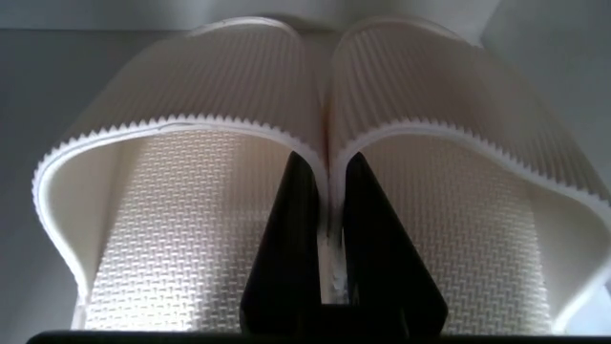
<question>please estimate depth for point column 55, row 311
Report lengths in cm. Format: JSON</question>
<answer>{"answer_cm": 15.6}</answer>
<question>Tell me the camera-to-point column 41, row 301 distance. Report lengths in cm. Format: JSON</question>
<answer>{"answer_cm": 16.0}</answer>
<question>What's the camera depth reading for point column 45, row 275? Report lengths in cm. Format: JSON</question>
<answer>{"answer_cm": 16.5}</answer>
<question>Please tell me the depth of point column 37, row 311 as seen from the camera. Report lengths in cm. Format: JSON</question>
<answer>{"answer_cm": 15.7}</answer>
